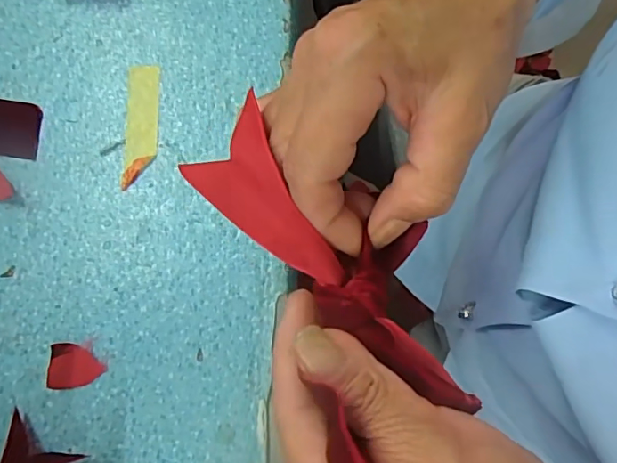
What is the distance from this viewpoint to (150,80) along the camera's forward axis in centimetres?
28.9

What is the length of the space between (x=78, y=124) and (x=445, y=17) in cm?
21.4

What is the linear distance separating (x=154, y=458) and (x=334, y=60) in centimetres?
20.3

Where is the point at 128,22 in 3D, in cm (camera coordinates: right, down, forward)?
(-10.5, -12.2, 29.6)

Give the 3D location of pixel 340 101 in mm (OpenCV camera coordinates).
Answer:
(10, -39, 152)

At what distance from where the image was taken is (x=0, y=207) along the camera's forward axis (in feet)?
0.898

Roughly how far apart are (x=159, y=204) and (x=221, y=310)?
6.7cm

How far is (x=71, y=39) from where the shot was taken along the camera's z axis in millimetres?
295

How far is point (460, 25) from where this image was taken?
0.512 ft

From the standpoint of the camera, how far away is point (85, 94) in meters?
0.288

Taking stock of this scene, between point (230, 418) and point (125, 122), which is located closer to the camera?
point (230, 418)

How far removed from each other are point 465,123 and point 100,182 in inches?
7.81

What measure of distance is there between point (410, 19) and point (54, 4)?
24.4 cm

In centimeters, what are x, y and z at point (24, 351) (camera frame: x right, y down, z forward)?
(-14.4, 6.1, 25.7)

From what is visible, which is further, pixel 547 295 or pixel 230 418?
pixel 230 418

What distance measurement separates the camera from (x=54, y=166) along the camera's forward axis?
27.8cm

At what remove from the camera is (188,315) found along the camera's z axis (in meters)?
0.259

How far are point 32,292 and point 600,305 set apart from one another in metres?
0.261

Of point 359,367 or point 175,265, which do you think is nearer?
point 359,367

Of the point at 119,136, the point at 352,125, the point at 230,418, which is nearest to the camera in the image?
the point at 352,125

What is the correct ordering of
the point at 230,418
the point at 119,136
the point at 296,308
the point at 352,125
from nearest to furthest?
1. the point at 352,125
2. the point at 296,308
3. the point at 230,418
4. the point at 119,136

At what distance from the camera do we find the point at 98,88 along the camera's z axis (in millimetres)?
288

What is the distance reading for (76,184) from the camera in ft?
0.904
